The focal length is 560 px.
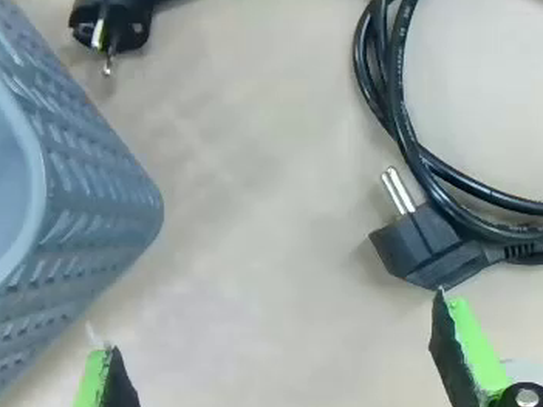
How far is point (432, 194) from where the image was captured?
0.220 meters

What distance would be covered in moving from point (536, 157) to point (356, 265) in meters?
0.094

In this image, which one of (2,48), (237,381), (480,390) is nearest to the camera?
(480,390)

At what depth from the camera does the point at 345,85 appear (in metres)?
0.242

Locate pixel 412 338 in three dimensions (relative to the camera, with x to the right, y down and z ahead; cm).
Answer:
(6.1, 5.9, 23.3)

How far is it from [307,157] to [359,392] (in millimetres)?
106

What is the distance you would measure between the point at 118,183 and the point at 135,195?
14 mm

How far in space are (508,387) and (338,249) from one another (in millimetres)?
142

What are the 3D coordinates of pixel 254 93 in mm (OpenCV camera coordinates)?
(-8, -49, 247)

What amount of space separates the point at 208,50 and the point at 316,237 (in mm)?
99

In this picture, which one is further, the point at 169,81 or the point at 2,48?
the point at 169,81

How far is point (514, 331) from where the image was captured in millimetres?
228

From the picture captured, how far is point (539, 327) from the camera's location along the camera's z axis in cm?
22.6

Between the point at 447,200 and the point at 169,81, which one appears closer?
the point at 447,200

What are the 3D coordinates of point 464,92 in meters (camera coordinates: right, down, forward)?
(0.086, -0.049, 0.236)

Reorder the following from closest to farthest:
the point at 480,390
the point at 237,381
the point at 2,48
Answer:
1. the point at 480,390
2. the point at 2,48
3. the point at 237,381

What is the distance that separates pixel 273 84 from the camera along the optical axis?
24.6 cm

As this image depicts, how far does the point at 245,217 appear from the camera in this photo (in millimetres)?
245

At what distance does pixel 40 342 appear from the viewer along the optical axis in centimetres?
22.6

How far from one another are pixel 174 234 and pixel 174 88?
2.62 inches

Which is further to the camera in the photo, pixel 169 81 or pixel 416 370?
pixel 169 81

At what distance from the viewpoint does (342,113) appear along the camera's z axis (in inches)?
9.52

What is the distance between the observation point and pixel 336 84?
0.797 ft
